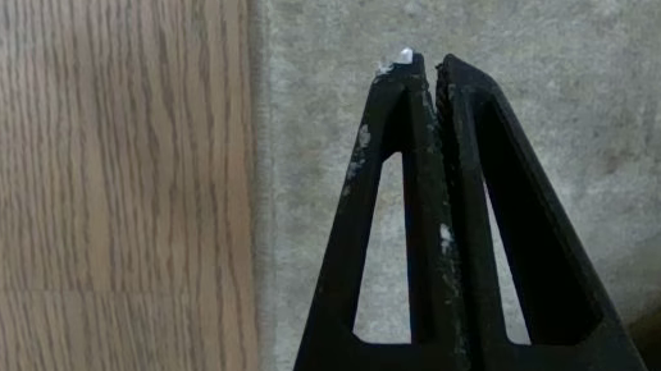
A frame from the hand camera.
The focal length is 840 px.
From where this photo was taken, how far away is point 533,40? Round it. 0.45 meters.
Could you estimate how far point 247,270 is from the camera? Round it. 0.52 meters.
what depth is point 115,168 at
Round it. 0.50 meters.
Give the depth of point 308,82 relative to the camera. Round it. 0.47 meters.
